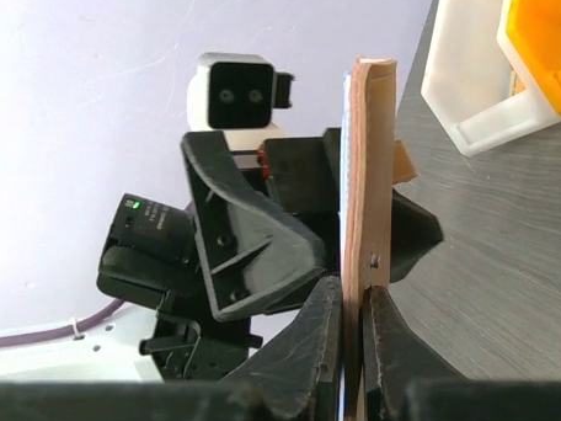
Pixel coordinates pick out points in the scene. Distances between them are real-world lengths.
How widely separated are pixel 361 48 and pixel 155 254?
523mm

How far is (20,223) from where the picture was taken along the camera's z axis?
2.482ft

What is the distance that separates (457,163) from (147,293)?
312 millimetres

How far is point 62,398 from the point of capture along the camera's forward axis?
0.036m

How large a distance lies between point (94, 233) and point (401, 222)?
0.597 metres

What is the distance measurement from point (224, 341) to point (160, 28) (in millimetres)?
494

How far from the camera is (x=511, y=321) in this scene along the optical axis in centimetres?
35.9

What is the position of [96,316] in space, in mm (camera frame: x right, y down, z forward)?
(-139, 83, 432)

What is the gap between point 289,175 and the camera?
1.009ft

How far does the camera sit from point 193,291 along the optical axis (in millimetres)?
368

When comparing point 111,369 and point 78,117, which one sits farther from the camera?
point 78,117

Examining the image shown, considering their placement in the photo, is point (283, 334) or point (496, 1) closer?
point (283, 334)

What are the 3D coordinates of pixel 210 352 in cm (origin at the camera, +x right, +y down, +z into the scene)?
(-4.7, 10.0, 38.0)

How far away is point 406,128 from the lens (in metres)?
0.662

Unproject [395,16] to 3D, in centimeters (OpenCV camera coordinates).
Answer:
(16.8, -28.0, 76.2)

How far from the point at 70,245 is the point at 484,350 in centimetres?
58.5

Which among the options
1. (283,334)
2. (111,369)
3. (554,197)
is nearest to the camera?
(283,334)

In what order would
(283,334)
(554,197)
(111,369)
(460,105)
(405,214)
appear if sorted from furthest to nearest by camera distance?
(460,105), (111,369), (554,197), (405,214), (283,334)

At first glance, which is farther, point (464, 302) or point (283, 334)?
point (464, 302)

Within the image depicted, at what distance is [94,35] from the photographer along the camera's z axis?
0.726 metres

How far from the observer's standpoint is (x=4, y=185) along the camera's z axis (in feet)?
2.448

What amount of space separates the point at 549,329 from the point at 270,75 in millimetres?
239

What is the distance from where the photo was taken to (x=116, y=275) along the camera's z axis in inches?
14.04
